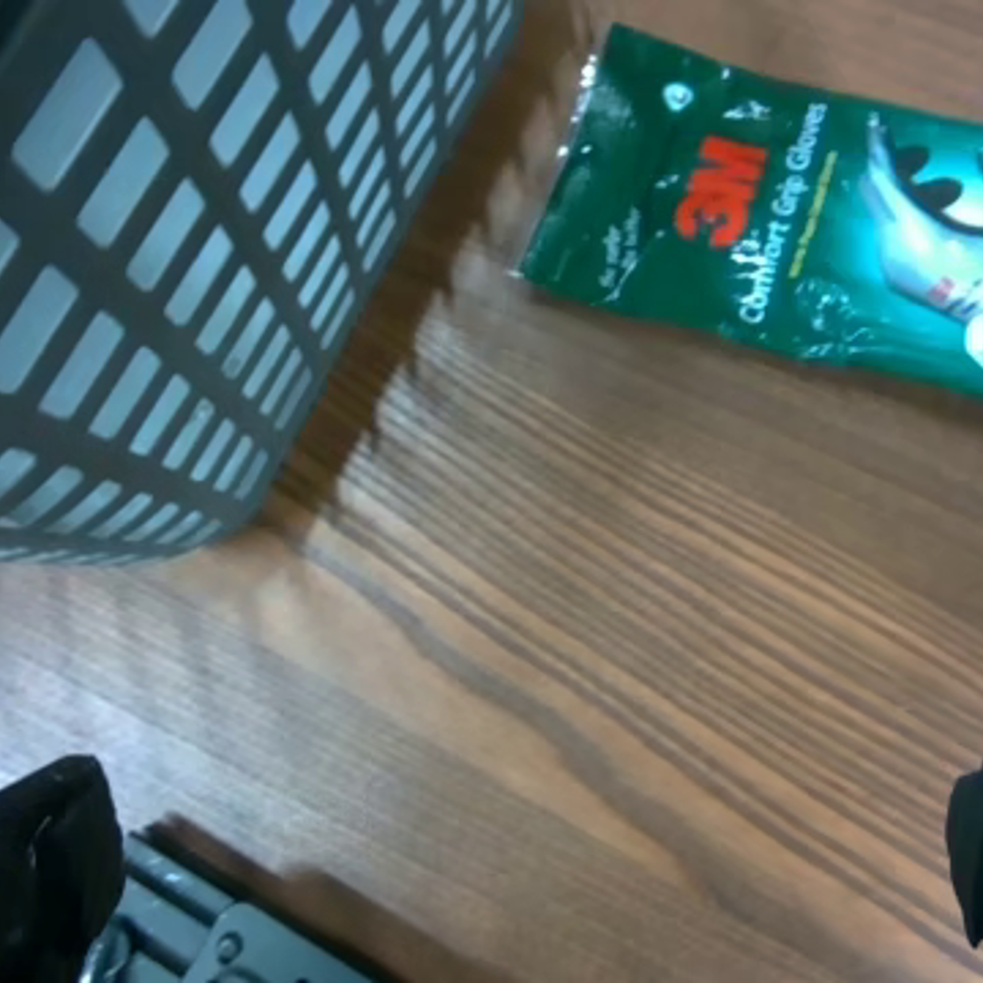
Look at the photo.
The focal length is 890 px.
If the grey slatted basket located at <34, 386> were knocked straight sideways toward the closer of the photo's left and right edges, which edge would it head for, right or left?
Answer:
left
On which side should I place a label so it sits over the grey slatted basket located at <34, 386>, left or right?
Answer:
left
